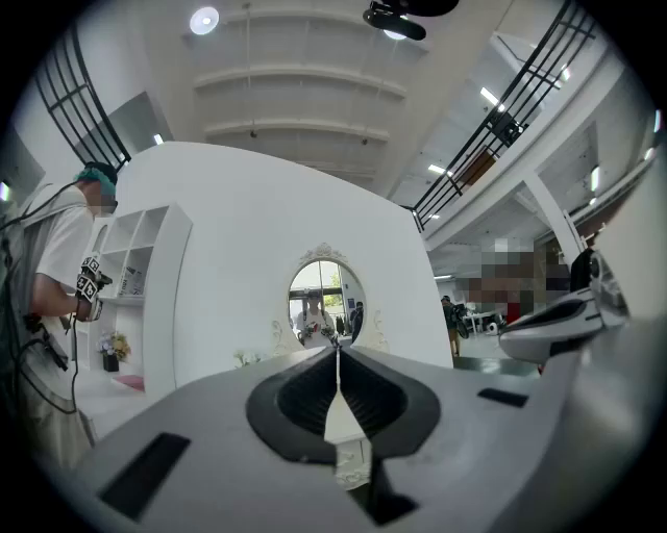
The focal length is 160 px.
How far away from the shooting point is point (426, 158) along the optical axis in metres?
3.99

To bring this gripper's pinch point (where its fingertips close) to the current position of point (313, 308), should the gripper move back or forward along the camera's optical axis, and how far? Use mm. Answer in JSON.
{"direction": "forward", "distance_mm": 769}

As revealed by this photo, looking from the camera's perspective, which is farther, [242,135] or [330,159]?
[330,159]

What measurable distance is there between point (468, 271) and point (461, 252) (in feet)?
6.17

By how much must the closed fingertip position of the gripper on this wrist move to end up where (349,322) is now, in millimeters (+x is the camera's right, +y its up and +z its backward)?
(75, -273, -777)

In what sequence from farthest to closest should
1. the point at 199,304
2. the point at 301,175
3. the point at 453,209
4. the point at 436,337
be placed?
the point at 453,209 → the point at 301,175 → the point at 436,337 → the point at 199,304

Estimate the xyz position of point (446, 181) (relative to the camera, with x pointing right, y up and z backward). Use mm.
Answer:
(2448, 1881, -2784)

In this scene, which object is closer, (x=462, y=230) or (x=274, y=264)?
(x=274, y=264)

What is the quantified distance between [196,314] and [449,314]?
15.832ft

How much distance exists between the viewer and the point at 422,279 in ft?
3.67

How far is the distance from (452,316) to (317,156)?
604.1 centimetres

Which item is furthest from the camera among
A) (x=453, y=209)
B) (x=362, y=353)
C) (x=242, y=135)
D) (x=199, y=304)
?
(x=242, y=135)

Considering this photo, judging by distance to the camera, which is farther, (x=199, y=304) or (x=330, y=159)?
(x=330, y=159)

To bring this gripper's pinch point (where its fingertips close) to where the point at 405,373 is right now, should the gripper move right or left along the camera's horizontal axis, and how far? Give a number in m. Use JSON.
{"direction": "right", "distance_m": 0.028}

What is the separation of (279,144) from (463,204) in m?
4.82

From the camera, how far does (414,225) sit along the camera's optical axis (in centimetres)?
132.8

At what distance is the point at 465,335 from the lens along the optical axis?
3.40 meters

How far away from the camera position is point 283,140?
3637 millimetres

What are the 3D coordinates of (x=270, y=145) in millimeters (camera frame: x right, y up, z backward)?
(-1878, 3524, -3677)

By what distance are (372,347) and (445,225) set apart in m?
3.12

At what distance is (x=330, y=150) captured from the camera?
13.615 ft

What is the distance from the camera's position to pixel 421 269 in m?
1.15

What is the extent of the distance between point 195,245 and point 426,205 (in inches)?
166.61

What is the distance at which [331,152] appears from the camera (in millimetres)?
4221

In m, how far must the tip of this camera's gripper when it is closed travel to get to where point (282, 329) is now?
0.77

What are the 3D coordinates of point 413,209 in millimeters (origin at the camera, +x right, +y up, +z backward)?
(2015, 1481, -3697)

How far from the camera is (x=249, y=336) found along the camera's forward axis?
0.73 metres
